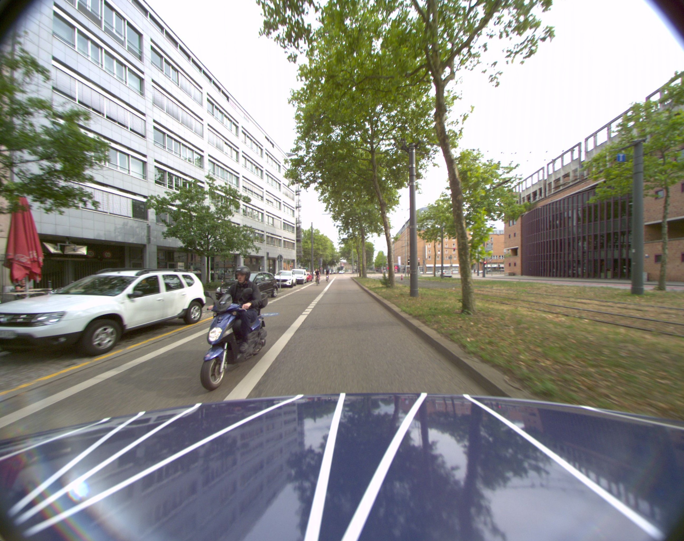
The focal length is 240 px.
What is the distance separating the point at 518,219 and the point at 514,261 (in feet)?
29.6

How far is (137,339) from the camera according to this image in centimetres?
618

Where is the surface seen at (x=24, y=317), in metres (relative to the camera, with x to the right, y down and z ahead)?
(-5.42, 0.74, 4.08)

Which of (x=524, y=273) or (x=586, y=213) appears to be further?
(x=524, y=273)

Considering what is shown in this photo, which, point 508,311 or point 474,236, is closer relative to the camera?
point 474,236

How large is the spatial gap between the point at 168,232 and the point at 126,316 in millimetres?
16015

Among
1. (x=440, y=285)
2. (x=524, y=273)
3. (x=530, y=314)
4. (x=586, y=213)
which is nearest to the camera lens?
(x=530, y=314)

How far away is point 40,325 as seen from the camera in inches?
158

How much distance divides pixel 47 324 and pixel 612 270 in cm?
4572

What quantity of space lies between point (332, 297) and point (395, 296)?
423 centimetres

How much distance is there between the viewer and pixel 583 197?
32.2 meters

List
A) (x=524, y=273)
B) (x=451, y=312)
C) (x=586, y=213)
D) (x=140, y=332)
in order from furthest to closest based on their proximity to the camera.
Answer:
(x=524, y=273) → (x=586, y=213) → (x=451, y=312) → (x=140, y=332)

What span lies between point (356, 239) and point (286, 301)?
2616cm

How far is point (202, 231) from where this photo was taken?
63.9ft

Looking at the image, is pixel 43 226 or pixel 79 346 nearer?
pixel 79 346

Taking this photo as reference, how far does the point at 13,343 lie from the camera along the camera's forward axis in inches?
151

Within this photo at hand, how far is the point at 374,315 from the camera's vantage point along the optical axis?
8570mm

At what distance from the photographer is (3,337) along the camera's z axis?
3.87 m

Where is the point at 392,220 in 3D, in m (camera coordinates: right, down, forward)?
(8.55, -9.26, 42.01)

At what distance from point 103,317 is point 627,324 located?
41.4 feet

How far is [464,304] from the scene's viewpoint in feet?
21.2

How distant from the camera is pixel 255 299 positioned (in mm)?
4069

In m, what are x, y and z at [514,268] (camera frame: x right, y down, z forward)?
(38.52, -1.11, 53.94)
